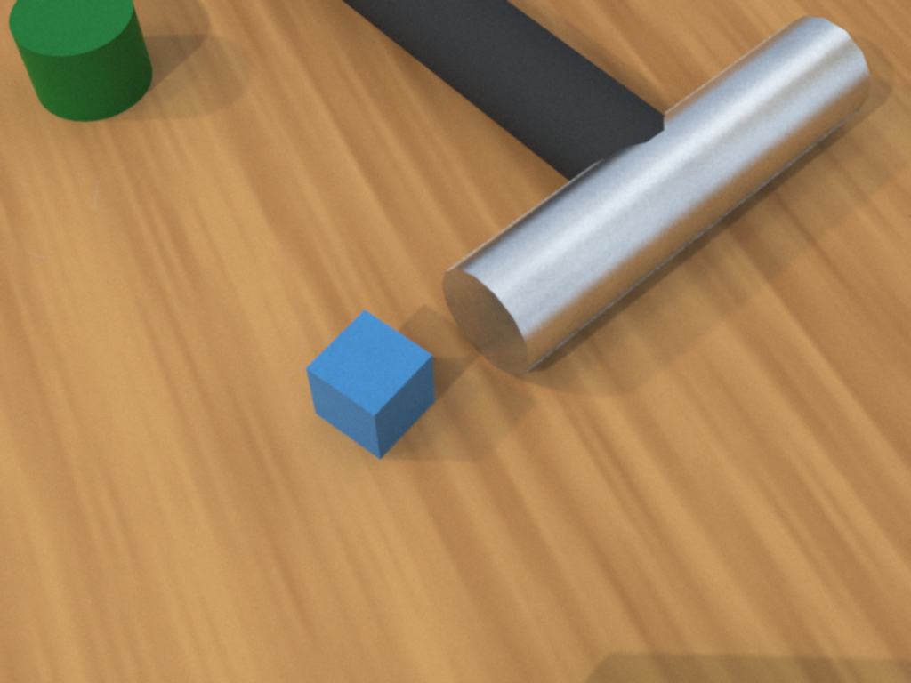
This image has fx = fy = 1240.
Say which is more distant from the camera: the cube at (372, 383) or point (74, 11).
Point (74, 11) is the more distant one.

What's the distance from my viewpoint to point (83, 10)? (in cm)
Maybe 30.0 centimetres.

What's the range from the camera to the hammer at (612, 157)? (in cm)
I'd say 26.8 centimetres.

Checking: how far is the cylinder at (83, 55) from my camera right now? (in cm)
Looks like 29.2 centimetres.

